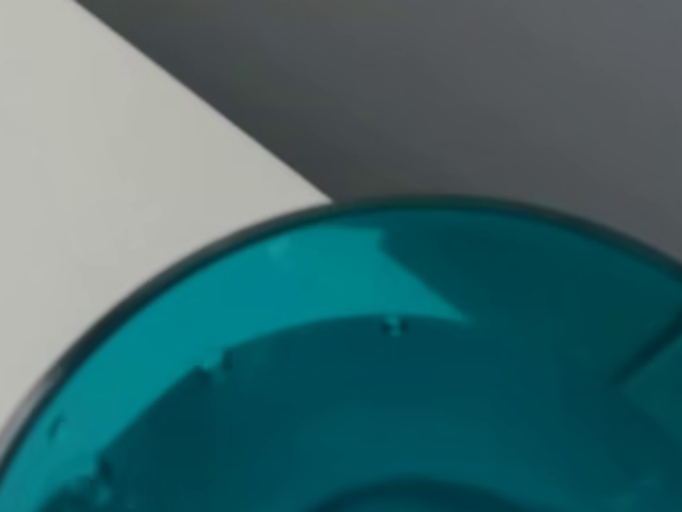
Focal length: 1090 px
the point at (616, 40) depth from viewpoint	35 cm.
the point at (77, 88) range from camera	28 cm.
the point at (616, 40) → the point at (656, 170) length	5 cm.
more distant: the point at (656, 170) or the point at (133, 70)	The point at (656, 170).
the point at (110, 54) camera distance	29 cm.
